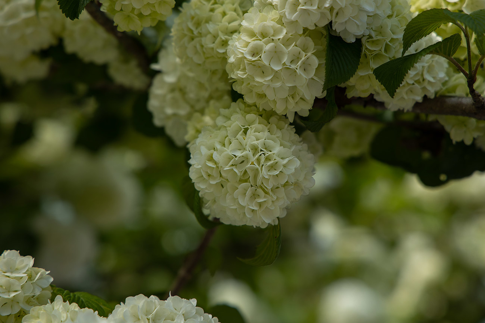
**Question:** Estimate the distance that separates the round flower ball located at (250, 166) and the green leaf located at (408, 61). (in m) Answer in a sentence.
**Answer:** The round flower ball located at (250, 166) and the green leaf located at (408, 61) sit about 0.116 m from each other.

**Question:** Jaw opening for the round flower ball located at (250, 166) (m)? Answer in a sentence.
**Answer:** The round flower ball located at (250, 166) has a width of 0.077 m.

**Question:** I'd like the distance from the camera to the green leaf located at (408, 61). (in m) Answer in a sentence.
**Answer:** The estimated depth of the green leaf located at (408, 61) from the camera is 0.391 m.

